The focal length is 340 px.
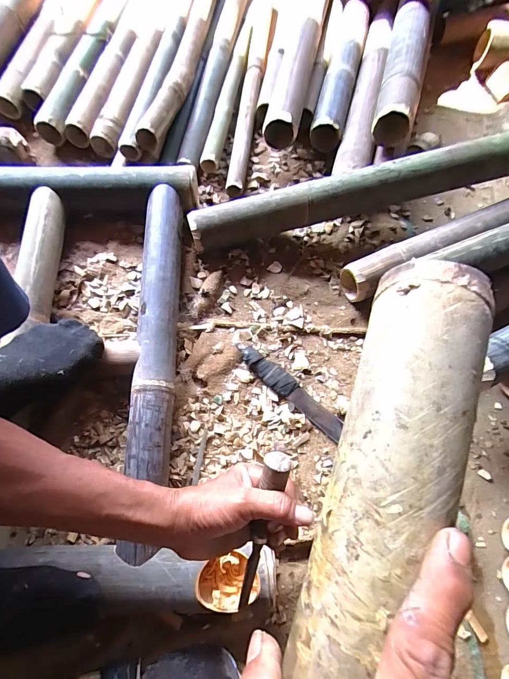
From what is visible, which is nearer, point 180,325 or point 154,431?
point 154,431

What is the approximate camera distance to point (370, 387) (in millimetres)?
192

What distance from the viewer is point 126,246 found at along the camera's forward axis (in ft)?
2.123

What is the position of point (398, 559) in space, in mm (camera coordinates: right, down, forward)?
(65, 100, 148)

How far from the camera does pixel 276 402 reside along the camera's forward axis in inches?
21.66

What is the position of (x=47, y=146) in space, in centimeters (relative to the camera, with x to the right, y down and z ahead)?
(-42.6, -38.9, 70.8)

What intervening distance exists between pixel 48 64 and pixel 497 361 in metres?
0.989

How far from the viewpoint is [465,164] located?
618mm

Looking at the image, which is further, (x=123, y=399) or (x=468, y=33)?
(x=468, y=33)

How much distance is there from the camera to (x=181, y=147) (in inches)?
28.02

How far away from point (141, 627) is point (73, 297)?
520 mm

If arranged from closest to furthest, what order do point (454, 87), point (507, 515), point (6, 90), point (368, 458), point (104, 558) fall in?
1. point (368, 458)
2. point (104, 558)
3. point (507, 515)
4. point (6, 90)
5. point (454, 87)

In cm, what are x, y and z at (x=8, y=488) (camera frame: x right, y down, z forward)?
(-19.7, 12.0, 25.0)

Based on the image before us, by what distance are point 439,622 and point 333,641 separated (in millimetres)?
47

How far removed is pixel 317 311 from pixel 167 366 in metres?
0.287

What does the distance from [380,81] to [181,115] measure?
392mm

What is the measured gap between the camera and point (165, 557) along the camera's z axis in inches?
15.88

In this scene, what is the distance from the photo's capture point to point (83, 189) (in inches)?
24.09

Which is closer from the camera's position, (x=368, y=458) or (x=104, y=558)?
(x=368, y=458)

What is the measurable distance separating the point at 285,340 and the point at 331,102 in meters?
0.496

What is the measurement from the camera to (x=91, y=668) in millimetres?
382

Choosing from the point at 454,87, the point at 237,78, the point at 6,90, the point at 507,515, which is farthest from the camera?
the point at 454,87

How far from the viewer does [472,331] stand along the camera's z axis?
0.186 meters
